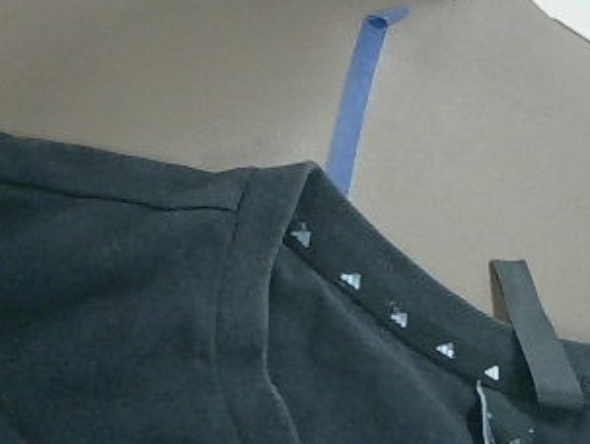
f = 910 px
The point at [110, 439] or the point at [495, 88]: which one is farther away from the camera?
point at [495, 88]
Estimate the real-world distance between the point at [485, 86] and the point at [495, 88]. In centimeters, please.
0.5
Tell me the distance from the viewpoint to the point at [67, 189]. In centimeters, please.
24.5
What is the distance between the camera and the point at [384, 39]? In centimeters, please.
33.1
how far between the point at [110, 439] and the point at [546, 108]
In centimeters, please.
22.7
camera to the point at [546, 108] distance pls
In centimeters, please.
36.7
